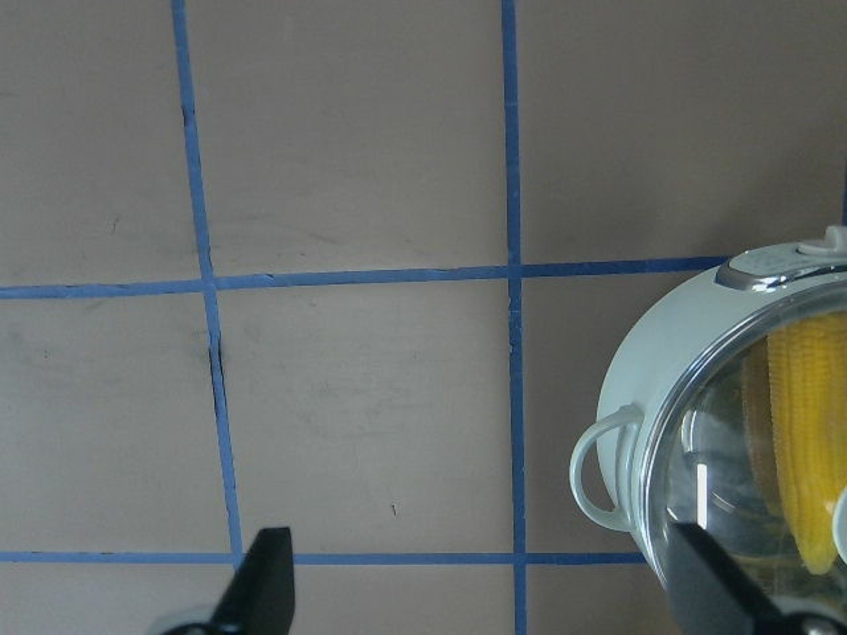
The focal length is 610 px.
How far off is the corn at pixel <807, 351> from the fingertips in each gripper direction?
1. left by 21.9 cm, up by 1.6 cm, forward by 21.3 cm
2. right by 21.9 cm, up by 1.6 cm, forward by 21.3 cm
2. right by 21.9 cm, up by 1.6 cm, forward by 21.3 cm

How far forward along the gripper's axis does the lid at pixel <745, 462> sit relative to the gripper's fingertips?
1. 27.0 cm
2. 51.3 cm
1. 27.0 cm

The gripper needs to line up with the lid at pixel <745, 462>; what side-to-side move does that take?
1. left by 21.5 cm
2. right by 21.5 cm
2. right by 21.5 cm

